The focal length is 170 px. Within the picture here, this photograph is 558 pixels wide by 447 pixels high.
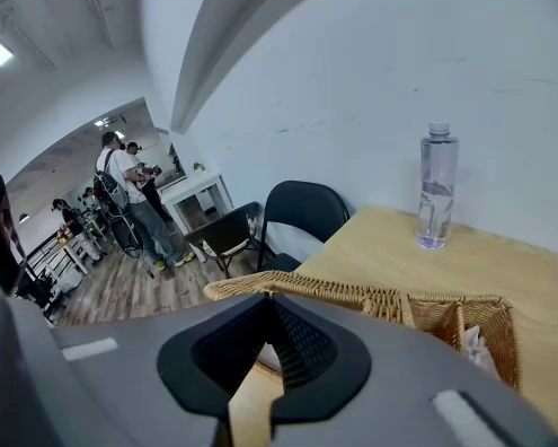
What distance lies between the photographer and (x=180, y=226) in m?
1.407

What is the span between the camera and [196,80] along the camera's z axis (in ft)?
2.694

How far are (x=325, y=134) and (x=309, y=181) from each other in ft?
0.632

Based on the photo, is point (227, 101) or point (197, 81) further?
point (197, 81)

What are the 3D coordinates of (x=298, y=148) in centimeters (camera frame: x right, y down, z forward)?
(7.0, -26.6, 57.0)

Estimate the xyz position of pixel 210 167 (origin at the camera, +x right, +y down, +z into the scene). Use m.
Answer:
(-0.733, -0.591, 1.671)

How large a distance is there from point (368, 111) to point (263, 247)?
719 millimetres

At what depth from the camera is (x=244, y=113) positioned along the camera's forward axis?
69.6 cm

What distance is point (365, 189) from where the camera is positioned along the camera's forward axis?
450 mm

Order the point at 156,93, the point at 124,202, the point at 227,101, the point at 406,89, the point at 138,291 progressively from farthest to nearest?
the point at 156,93 > the point at 138,291 > the point at 124,202 > the point at 227,101 > the point at 406,89

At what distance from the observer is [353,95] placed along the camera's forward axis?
32.4cm

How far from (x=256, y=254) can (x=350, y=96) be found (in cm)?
140.7

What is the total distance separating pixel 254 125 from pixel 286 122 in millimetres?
225

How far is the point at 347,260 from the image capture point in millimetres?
341

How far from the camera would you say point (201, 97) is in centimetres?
96.1

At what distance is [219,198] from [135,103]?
196.5 centimetres

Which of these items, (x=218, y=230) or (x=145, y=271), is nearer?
(x=218, y=230)

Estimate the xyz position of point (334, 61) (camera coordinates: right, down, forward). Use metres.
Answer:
(0.137, -0.383, 0.298)

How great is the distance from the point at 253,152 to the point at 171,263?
1.663 metres

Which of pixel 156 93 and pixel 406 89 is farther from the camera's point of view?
pixel 156 93

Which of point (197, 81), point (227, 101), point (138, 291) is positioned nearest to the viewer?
point (227, 101)

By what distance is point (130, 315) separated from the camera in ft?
3.903

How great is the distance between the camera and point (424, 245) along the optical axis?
0.287m
